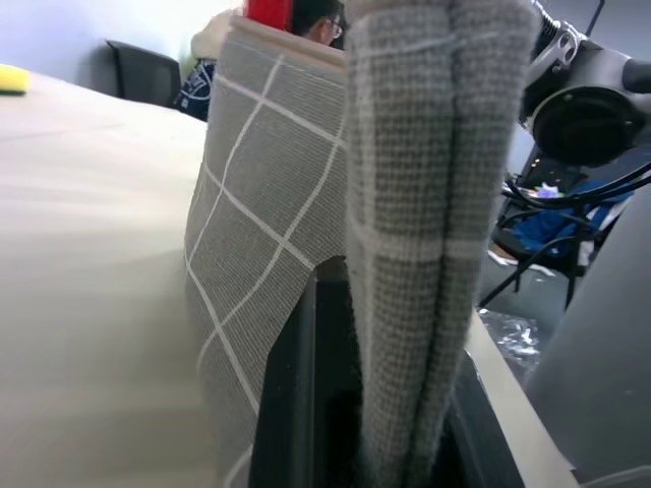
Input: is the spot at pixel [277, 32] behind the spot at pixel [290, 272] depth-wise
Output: Yes.
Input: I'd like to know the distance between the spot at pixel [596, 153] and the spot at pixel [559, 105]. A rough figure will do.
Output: Taking depth into account, the spot at pixel [596, 153] and the spot at pixel [559, 105] are 4 cm apart.
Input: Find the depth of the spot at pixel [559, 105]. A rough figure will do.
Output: From where the picture was taken, the spot at pixel [559, 105] is about 27 cm away.
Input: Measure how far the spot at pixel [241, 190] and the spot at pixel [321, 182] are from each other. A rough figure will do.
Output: The spot at pixel [241, 190] and the spot at pixel [321, 182] sit about 4 cm from each other.
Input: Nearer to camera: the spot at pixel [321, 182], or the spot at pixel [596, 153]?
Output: Of the spot at pixel [321, 182] and the spot at pixel [596, 153], the camera is closer to the spot at pixel [321, 182].
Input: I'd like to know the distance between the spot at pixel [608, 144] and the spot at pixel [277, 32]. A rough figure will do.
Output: Between the spot at pixel [608, 144] and the spot at pixel [277, 32], the distance is 25 cm.
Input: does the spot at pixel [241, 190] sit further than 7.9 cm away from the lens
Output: Yes.
